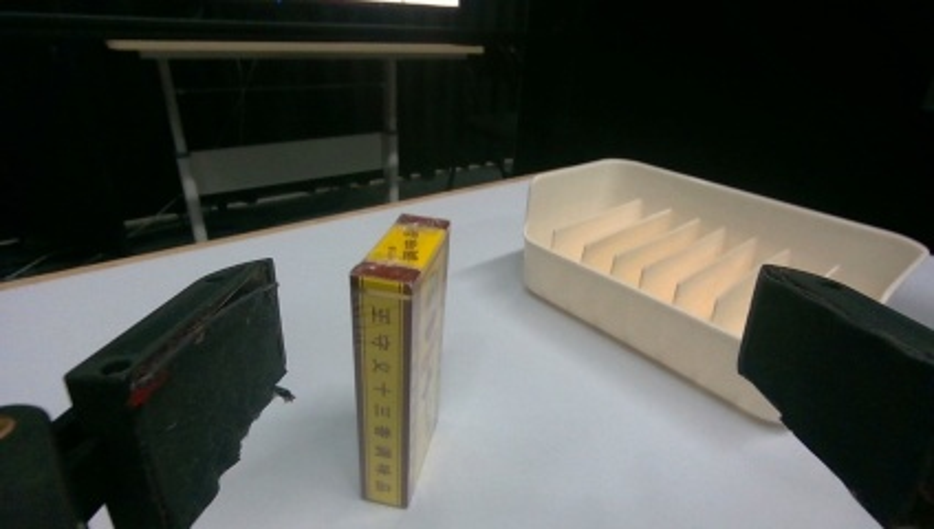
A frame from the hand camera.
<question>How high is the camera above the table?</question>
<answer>It's 20cm up.</answer>
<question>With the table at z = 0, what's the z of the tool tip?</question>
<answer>I'd estimate 14cm.</answer>
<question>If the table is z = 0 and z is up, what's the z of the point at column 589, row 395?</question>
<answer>It's 0cm up.</answer>
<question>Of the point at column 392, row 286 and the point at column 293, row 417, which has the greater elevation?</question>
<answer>It's the point at column 392, row 286.</answer>
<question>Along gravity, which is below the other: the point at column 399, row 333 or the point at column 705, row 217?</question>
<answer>The point at column 705, row 217 is lower.</answer>
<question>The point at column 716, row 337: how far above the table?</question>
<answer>Its height is 5cm.</answer>
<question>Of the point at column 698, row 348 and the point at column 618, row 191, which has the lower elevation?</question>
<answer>The point at column 698, row 348 is lower.</answer>
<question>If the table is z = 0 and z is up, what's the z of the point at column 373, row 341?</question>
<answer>It's 9cm up.</answer>
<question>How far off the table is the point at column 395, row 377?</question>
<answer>Its height is 8cm.</answer>
